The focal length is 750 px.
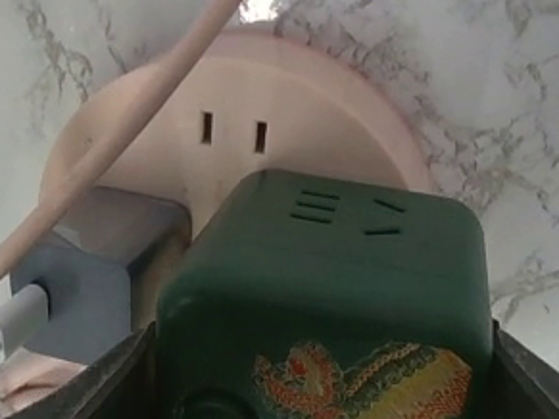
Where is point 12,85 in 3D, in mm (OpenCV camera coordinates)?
(-78, -36, 227)

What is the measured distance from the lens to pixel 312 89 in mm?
168

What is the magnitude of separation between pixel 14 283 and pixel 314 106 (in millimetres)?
78

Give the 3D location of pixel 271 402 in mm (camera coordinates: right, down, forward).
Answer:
(-1, 33, 126)

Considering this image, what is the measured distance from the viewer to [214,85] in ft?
0.570

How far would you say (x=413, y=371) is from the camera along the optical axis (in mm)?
119

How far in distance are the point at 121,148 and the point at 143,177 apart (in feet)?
0.039

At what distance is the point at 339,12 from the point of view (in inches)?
7.39

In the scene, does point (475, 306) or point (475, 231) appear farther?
point (475, 231)

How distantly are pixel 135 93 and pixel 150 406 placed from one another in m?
0.076

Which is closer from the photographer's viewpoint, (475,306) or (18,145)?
(475,306)

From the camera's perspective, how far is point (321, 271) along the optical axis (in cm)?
12.6

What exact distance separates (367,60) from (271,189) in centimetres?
5.0

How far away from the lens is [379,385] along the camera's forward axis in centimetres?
12.1

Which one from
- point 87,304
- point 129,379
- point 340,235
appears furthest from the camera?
point 87,304

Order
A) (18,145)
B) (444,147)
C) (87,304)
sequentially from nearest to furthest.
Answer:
(87,304), (444,147), (18,145)

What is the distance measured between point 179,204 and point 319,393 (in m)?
0.077

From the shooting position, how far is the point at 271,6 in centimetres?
19.3

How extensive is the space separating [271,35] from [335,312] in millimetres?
98

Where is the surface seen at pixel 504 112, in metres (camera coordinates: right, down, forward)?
(0.055, -0.024, 0.183)

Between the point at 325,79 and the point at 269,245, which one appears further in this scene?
the point at 325,79

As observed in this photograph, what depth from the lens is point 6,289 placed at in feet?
0.839

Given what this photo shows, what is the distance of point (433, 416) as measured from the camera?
121mm
